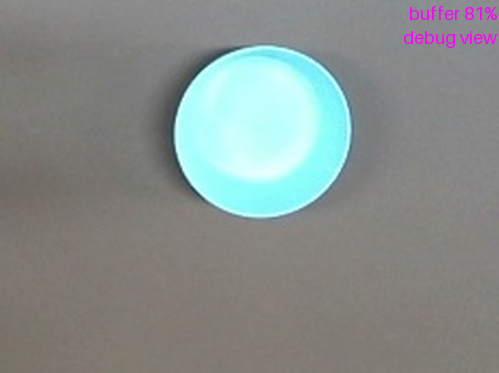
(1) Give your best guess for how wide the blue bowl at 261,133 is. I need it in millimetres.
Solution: 125mm
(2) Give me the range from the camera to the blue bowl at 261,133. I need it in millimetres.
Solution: Maybe 603mm.
